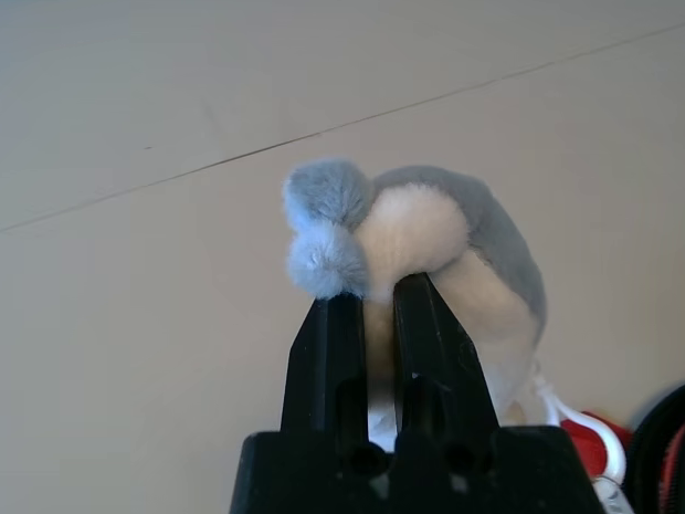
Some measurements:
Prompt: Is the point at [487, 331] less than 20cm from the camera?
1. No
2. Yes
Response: 2

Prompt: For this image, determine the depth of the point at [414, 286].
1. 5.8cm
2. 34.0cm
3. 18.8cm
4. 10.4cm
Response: 4

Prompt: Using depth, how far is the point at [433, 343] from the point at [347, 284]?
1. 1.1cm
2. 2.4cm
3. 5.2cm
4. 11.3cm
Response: 2

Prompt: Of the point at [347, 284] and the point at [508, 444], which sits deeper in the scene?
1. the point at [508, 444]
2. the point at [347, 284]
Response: 2

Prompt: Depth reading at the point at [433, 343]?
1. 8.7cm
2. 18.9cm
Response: 1

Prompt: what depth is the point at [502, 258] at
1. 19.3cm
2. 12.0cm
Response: 2

